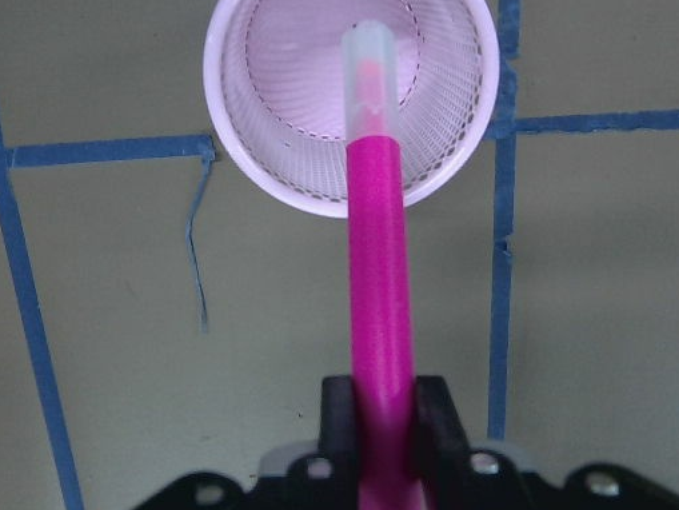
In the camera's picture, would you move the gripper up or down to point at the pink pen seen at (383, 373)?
Up
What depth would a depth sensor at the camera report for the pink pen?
14.6 cm
